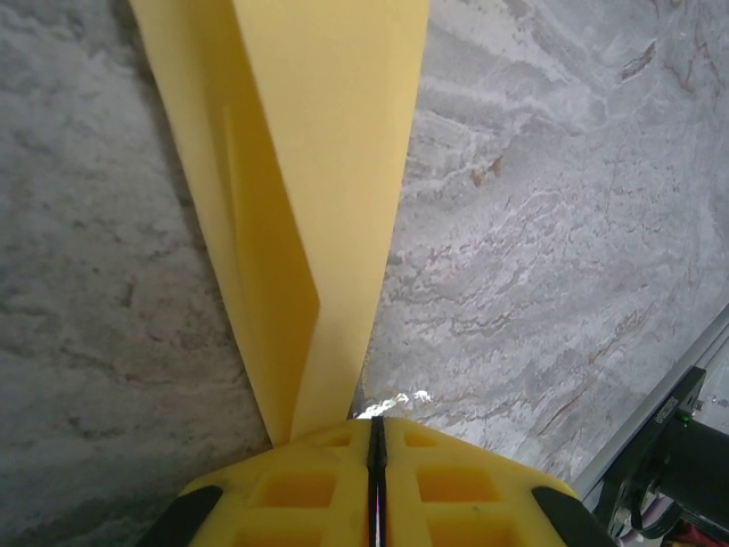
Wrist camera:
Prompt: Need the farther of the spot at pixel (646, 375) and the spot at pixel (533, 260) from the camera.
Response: the spot at pixel (646, 375)

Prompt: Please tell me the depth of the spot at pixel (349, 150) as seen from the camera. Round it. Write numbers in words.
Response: seven centimetres

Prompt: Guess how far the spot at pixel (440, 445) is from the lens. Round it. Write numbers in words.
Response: eight centimetres

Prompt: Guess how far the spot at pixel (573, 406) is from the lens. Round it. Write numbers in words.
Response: nineteen centimetres

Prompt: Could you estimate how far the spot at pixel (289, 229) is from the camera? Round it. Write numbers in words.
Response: six centimetres

